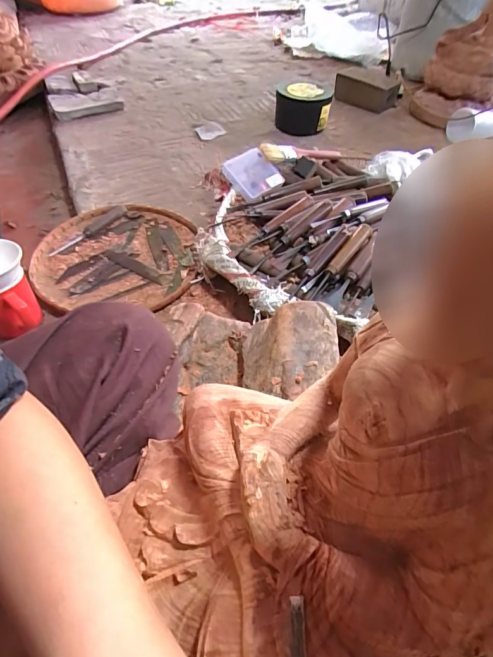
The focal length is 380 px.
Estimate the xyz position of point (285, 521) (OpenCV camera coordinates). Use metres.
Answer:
(0.021, 0.105, 0.206)

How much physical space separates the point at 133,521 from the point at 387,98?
1.212m

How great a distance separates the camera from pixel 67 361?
0.311 metres

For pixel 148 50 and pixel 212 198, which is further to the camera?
pixel 148 50

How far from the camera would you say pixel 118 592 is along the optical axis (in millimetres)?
166

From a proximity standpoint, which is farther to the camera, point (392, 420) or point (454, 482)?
point (392, 420)

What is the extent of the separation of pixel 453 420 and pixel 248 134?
105.1 centimetres

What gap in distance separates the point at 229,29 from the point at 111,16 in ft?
2.247

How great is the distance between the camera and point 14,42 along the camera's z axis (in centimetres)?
118.8

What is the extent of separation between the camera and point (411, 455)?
0.153 meters

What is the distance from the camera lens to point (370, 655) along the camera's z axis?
176 mm

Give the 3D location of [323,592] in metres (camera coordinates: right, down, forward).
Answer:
(0.036, 0.124, 0.178)

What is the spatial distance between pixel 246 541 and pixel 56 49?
223.4cm

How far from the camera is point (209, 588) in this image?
21.9cm

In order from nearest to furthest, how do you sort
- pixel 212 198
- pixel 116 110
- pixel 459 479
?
pixel 459 479 < pixel 212 198 < pixel 116 110

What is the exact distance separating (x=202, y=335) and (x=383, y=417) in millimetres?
325

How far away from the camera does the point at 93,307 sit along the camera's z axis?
1.132 feet

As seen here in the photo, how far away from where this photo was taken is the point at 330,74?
46.66 inches

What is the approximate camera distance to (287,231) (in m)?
0.583

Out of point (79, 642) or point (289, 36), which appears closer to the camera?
point (79, 642)

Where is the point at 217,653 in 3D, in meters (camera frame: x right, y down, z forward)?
(-0.014, 0.153, 0.179)

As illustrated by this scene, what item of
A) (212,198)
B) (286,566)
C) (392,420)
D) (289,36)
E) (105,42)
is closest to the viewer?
(392,420)

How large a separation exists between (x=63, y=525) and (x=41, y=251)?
0.612 metres
